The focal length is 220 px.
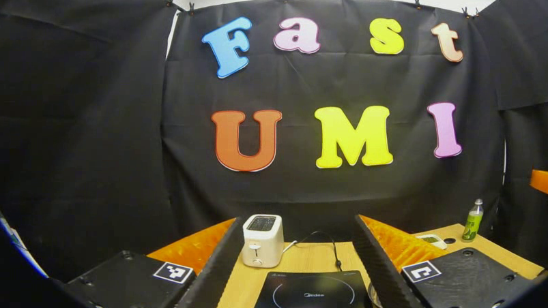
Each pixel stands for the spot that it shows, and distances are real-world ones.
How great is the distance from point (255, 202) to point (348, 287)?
0.560 meters

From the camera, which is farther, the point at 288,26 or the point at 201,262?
the point at 288,26

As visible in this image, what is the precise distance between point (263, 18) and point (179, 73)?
0.544m

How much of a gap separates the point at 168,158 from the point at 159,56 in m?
0.568

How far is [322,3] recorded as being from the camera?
0.886 m

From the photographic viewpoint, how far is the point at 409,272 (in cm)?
6.6

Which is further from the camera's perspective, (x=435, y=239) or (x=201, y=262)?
(x=435, y=239)

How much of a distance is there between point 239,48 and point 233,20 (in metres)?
0.221

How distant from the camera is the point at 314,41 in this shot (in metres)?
0.893

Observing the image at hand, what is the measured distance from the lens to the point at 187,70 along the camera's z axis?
3.097 ft

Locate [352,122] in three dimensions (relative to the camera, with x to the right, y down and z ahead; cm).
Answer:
(33.3, -14.6, 87.4)

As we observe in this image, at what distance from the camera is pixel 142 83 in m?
0.807

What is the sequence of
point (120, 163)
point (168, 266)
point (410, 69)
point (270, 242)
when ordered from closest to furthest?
1. point (168, 266)
2. point (270, 242)
3. point (120, 163)
4. point (410, 69)

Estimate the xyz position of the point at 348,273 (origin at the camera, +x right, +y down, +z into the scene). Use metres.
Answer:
(0.192, 0.399, 0.510)

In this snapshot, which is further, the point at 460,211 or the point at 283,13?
the point at 283,13

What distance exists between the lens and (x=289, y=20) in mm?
905

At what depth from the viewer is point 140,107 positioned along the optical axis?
804 millimetres

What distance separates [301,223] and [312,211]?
81mm

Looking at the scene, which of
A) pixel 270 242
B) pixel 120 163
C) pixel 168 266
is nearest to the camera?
pixel 168 266

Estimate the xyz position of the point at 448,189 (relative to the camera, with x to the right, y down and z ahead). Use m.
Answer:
(0.787, 0.222, 0.758)

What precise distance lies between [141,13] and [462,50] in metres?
1.770

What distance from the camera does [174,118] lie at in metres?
0.934

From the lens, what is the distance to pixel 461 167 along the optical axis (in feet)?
2.445
